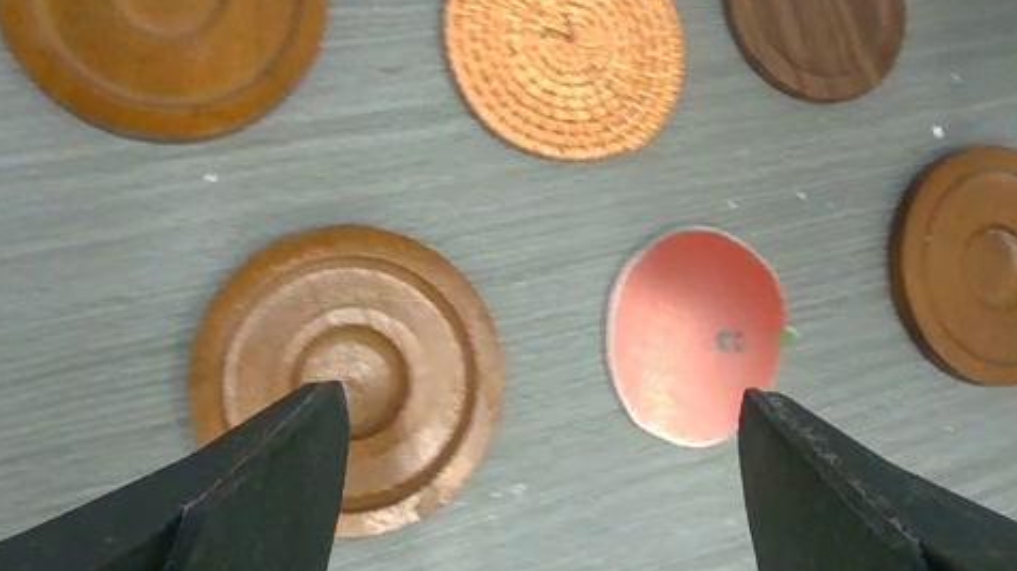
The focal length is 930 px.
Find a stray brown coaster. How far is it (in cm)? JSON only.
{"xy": [345, 306], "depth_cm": 32.7}
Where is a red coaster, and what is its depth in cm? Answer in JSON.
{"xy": [699, 317], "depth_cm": 37.7}
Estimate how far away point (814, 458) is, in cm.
10.6
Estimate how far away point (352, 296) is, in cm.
32.7
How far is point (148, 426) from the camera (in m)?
0.312
